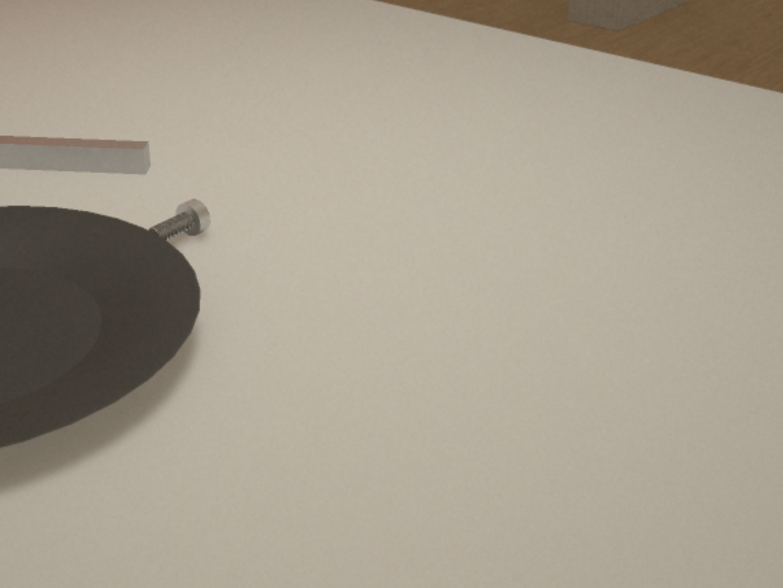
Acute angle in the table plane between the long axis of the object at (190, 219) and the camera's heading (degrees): 34
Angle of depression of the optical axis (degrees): 30
